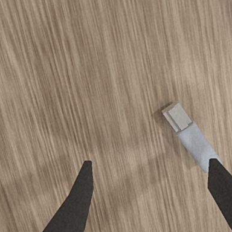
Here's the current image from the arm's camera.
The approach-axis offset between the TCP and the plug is 2.0cm.
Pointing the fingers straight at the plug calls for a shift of 2.6cm right and 1.4cm up.
